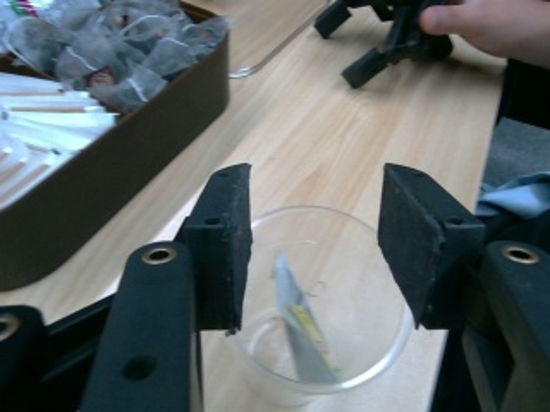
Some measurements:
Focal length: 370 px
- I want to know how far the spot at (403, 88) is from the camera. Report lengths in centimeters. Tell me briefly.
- Estimated at 38.0 cm.
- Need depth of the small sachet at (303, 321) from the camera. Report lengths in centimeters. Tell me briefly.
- Its depth is about 22.4 cm.
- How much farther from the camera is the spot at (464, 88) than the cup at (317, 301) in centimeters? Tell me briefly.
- Roughly 15.3 cm farther from the camera.
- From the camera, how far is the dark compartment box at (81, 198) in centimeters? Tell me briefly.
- Around 22.3 cm.
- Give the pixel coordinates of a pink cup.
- I'd need a view that shows the pink cup, and this one doesn't.
